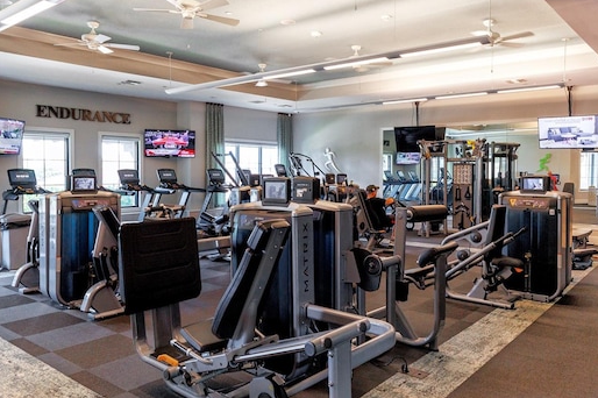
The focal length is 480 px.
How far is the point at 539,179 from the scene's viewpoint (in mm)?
5190

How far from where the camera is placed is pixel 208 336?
9.09 feet

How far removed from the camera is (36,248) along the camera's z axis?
5.56 meters

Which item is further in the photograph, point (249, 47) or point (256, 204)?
point (249, 47)

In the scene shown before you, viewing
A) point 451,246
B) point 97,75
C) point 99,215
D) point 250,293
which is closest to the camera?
point 250,293

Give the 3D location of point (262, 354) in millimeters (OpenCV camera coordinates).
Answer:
(-175, 747, 2320)

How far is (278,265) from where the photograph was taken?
2798 mm

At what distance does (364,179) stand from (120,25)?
23.7 feet

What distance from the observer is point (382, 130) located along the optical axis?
1217 cm

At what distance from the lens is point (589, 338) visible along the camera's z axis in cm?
388

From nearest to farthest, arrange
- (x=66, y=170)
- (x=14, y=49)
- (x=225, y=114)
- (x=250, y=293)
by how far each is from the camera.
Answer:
1. (x=250, y=293)
2. (x=14, y=49)
3. (x=66, y=170)
4. (x=225, y=114)

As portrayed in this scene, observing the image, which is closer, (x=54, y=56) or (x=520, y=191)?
(x=520, y=191)

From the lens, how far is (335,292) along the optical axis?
116 inches

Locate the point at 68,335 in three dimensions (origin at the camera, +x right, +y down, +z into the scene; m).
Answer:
(-1.92, 1.14, 4.07)

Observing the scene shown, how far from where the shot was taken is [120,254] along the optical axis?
2.72 m

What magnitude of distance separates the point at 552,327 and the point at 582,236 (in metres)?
3.62

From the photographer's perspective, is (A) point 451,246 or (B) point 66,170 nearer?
(A) point 451,246

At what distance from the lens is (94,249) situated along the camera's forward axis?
4616 millimetres

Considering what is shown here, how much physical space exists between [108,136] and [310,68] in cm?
546

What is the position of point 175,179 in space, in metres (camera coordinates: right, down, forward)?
(-2.54, -0.39, 9.97)

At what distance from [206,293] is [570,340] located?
3658 mm

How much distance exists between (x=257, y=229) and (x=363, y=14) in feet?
16.3

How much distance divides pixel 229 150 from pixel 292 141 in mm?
2246
